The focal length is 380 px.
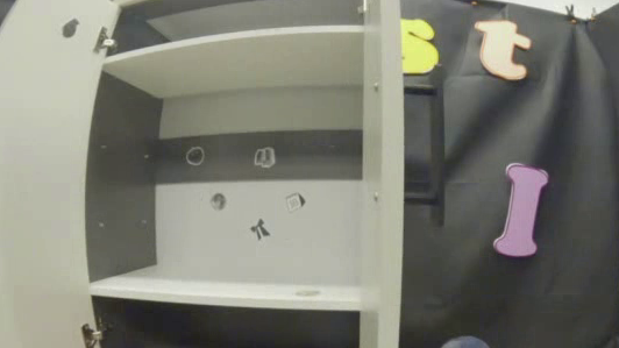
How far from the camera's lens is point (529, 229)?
92.4 cm

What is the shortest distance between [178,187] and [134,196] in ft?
0.40

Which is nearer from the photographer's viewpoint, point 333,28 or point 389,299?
point 389,299

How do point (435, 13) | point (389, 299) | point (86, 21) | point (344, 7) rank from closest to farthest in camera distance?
point (389, 299) < point (86, 21) < point (344, 7) < point (435, 13)

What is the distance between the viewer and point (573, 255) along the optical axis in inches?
34.32

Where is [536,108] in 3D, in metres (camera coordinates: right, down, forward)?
(0.666, -0.264, 0.968)

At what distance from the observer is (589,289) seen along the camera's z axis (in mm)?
835

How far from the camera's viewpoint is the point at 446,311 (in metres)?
0.95

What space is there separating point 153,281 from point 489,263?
0.87 metres

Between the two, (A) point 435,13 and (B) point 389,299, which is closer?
(B) point 389,299

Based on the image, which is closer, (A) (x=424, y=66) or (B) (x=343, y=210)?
(B) (x=343, y=210)

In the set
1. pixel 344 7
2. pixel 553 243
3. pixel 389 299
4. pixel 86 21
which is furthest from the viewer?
pixel 553 243

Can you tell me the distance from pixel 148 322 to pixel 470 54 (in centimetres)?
124.2

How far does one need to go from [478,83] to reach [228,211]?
82.5 centimetres

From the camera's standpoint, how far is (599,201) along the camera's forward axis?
2.832 ft

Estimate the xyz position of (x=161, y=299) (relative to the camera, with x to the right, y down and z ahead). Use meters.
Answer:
(-0.254, 0.223, 0.556)

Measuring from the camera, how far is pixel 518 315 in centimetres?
89.6

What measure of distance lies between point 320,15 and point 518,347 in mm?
1147

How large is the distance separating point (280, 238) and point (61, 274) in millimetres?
474

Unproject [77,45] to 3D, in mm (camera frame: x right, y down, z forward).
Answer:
(-395, -276, 514)

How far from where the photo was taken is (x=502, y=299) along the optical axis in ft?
3.01

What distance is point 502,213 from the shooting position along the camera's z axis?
3.125ft

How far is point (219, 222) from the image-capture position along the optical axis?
2.733ft
